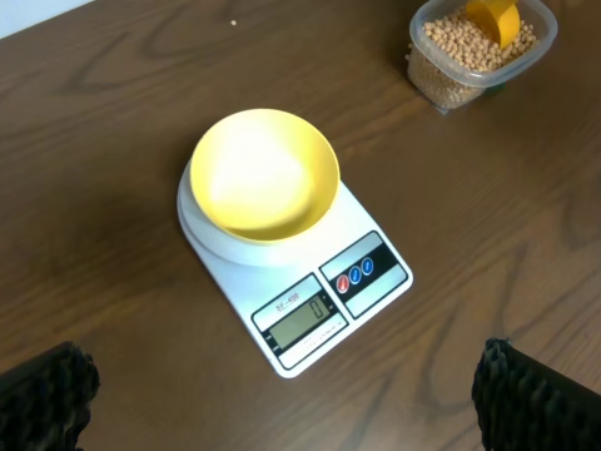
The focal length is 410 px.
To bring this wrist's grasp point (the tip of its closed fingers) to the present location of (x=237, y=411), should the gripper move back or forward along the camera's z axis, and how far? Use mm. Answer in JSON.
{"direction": "forward", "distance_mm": 235}

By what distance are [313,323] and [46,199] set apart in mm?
276

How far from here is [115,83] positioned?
1.438ft

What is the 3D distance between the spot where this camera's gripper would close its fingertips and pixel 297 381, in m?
0.268

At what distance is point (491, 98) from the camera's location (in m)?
0.495

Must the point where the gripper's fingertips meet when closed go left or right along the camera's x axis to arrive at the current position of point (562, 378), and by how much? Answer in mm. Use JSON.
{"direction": "right", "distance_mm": 53}

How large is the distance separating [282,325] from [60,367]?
0.875 ft

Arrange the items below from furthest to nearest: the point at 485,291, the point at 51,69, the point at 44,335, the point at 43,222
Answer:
the point at 51,69 > the point at 485,291 > the point at 43,222 > the point at 44,335

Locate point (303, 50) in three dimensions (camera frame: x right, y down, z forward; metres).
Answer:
(0.004, -0.210, 0.489)

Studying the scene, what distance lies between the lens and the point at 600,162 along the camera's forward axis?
47.8 cm

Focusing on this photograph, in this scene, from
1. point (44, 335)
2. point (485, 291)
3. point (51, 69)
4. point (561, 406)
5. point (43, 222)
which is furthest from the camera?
point (51, 69)

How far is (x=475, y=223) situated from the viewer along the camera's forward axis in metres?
0.426

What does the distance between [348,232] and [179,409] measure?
0.209m

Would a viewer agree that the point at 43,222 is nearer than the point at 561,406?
No

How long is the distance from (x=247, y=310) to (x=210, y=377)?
0.064 m

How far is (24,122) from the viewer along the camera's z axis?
0.406m

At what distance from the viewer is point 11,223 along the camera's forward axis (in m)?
0.365

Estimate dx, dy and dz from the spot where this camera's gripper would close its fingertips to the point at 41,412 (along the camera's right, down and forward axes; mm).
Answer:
(-47, 3, -18)

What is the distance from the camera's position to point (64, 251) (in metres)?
0.362

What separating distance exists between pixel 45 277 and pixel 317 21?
421mm

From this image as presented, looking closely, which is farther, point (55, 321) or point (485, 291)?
point (485, 291)

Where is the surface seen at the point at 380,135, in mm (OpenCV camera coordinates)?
(88, -99, 454)

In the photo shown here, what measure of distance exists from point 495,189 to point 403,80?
0.166 m

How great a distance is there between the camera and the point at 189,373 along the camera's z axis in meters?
0.336

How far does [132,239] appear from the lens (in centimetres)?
37.3

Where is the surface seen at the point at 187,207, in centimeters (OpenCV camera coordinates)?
(-9.5, -1.5, 33.7)

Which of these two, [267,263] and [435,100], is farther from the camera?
[435,100]
